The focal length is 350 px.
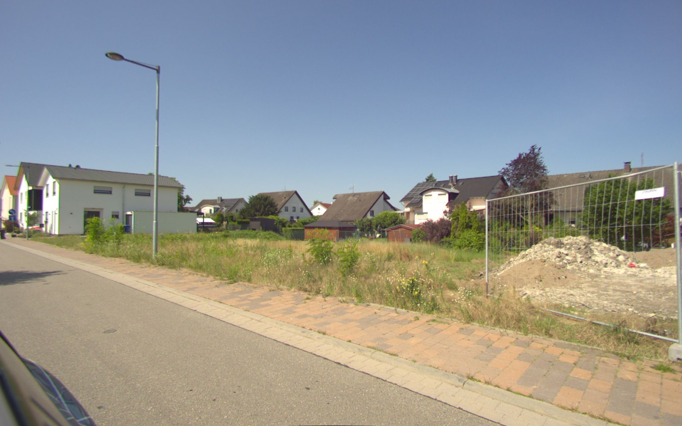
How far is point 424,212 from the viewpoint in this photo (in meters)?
58.9

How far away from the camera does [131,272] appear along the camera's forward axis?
31.9ft

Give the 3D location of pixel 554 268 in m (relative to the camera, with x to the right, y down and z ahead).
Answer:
(6.10, 1.54, 9.90)

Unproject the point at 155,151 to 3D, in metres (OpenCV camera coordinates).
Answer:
(-5.98, -1.96, 11.74)

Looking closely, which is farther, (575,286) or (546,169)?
(546,169)

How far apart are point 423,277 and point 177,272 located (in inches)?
398

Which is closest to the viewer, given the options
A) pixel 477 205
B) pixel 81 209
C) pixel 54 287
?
pixel 54 287

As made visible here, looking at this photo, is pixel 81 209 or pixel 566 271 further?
pixel 81 209

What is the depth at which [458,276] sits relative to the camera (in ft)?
55.1

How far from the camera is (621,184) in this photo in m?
26.2

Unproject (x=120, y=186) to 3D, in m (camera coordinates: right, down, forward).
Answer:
(-24.06, -2.74, 39.59)

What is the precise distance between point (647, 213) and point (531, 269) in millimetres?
20624

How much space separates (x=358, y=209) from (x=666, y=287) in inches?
2457

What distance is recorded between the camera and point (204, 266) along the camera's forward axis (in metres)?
9.84

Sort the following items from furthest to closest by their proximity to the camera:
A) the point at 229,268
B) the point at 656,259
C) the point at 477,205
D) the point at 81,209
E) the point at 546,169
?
1. the point at 477,205
2. the point at 81,209
3. the point at 546,169
4. the point at 656,259
5. the point at 229,268

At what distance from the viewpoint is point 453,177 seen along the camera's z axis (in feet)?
200

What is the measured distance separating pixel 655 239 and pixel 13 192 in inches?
3299

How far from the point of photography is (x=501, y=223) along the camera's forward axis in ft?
113

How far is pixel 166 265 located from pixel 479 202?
50.9 meters

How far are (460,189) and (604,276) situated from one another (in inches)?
1980

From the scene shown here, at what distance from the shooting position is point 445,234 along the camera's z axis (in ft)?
117

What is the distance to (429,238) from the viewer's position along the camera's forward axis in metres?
35.1
